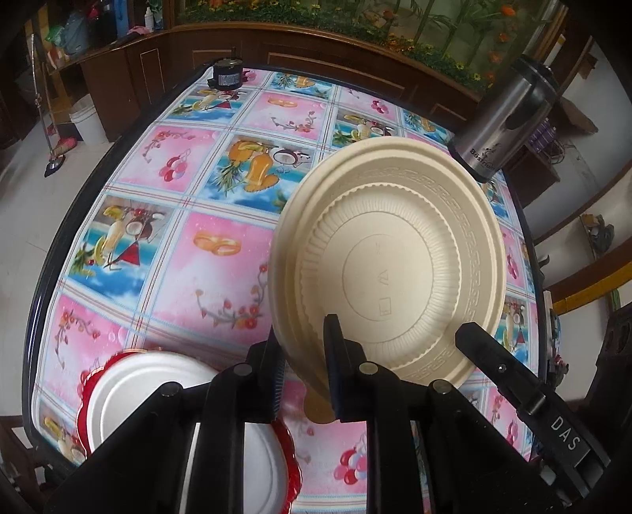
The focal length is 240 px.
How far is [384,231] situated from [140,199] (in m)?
0.28

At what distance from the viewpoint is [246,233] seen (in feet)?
0.84

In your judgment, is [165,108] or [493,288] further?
[165,108]

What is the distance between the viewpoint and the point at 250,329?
22.0 cm

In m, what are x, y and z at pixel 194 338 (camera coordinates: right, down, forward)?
(-0.104, 0.075, 0.206)

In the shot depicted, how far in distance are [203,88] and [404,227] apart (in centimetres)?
46.9

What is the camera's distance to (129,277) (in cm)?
21.4

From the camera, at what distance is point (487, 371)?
0.09 m

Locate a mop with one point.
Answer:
[55, 158]

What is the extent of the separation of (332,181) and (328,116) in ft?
1.12

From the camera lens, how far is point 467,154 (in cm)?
37.3

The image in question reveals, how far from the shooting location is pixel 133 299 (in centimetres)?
20.6

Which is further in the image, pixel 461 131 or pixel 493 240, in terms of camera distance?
pixel 461 131

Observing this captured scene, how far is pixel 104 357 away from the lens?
0.571ft

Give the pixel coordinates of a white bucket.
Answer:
(88,121)

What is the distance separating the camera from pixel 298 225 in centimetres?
10.1

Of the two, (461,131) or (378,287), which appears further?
(461,131)

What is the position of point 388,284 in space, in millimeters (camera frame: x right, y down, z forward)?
(53, 16, 147)

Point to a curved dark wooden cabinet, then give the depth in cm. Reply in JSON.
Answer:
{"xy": [300, 51], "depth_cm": 82.0}

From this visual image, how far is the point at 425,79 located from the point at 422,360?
125.6cm
